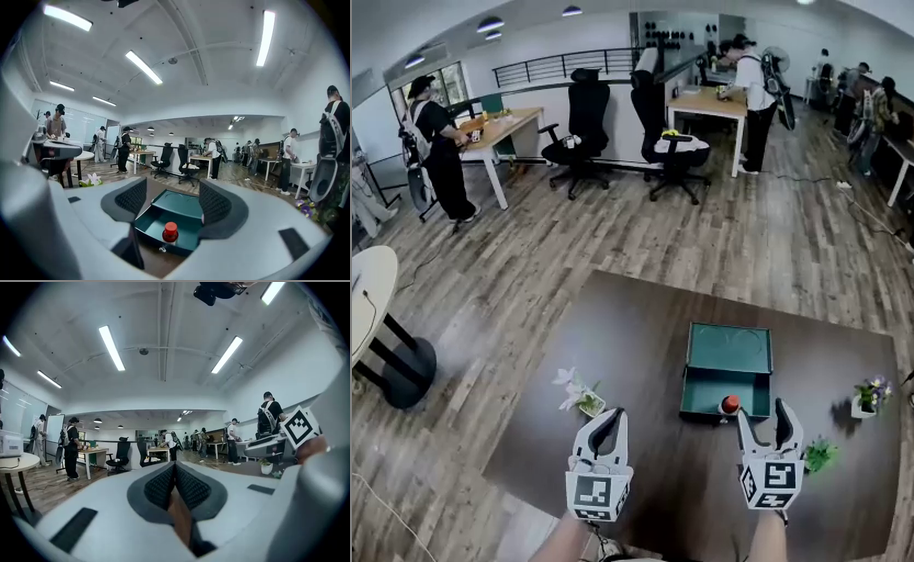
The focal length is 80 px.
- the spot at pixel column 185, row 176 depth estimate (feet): 8.4
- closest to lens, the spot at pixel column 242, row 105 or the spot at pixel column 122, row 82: spot at pixel column 242, row 105
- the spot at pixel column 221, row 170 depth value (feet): 12.1
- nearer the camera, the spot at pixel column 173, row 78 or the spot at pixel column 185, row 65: spot at pixel column 185, row 65
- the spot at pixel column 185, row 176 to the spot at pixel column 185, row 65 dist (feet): 11.6
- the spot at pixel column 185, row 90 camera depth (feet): 9.9
